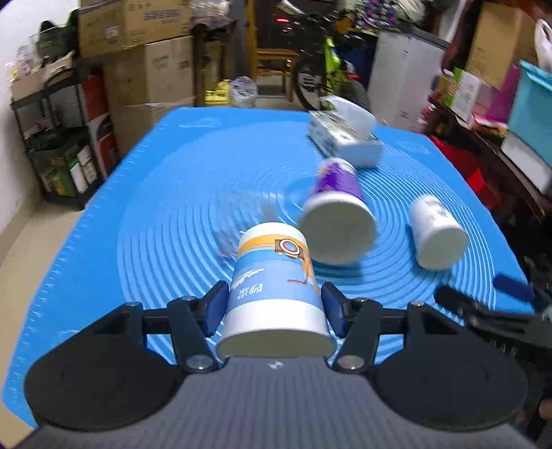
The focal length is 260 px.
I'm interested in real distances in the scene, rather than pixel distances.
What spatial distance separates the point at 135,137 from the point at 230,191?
88.4 centimetres

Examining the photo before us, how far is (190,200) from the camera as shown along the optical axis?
32.1 cm

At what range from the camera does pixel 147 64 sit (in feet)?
2.37

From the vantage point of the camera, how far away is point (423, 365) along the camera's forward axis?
0.05m

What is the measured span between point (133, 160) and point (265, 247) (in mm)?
360

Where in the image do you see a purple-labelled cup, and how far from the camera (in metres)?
[336, 213], 0.228 metres

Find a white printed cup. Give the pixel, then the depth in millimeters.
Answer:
(436,233), 237 millimeters

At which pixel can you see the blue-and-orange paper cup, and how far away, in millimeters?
[274,290], 115 millimeters

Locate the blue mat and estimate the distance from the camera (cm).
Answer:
[172,193], 32.7 cm

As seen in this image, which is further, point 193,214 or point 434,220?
point 193,214

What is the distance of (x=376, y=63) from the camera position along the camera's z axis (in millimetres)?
1560

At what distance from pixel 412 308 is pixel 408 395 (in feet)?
0.17

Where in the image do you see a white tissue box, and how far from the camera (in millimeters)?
(345, 138), 381 millimeters

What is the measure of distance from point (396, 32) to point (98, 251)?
1.83 meters

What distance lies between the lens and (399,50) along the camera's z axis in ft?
3.85

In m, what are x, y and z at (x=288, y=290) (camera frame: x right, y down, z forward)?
(0.005, 0.029, 0.116)

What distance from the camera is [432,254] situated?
0.25 m

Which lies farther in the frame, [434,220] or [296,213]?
[296,213]

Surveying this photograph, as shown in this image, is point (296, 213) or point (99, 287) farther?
point (296, 213)

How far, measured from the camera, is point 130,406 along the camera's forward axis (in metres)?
0.04

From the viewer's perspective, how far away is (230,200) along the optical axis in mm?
327

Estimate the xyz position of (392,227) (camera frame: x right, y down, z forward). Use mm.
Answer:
(152, 0, 317)
